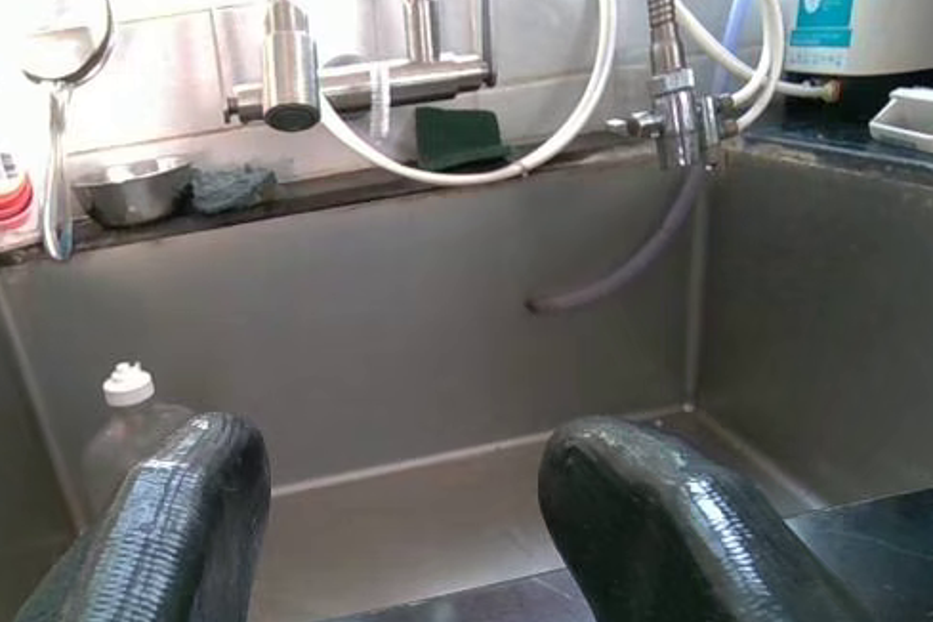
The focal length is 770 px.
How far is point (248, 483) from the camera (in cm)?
8.8
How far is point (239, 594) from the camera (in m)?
0.082
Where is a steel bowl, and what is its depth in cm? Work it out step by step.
Location: (140, 191)
Edges: (80, 200), (186, 186)
Size in pixels = √((186 - 80)² + (200 - 186)²) = 107 px
Actual size ≈ 7.0 cm
Distance = focal length × actual size / size in pixels = 770 × 7.0 / 107 = 50.4 cm
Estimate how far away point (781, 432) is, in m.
0.523
